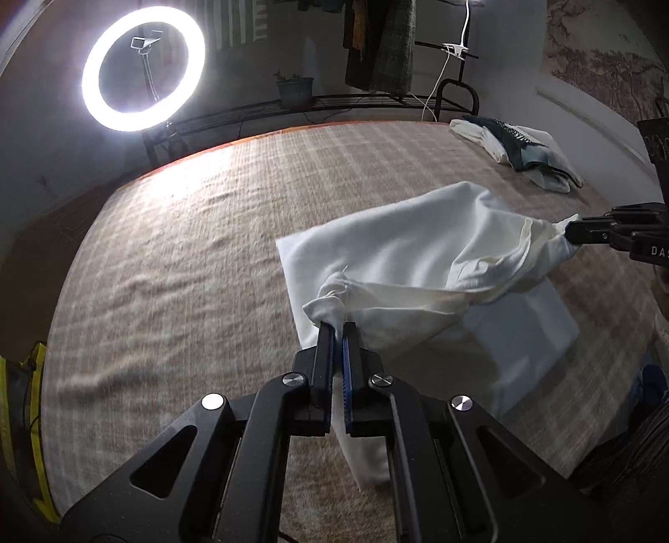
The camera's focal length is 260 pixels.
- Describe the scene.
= Black grippers hold a white piece of fabric above a bed-like surface covered with a beige plaid cloth. More folded clothes lie near the far corner. Behind are a lit ring light and a metal rack with hanging clothes.
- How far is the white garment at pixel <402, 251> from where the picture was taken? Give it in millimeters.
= 223
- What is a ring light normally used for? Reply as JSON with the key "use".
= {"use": "giving even light for photos or video"}
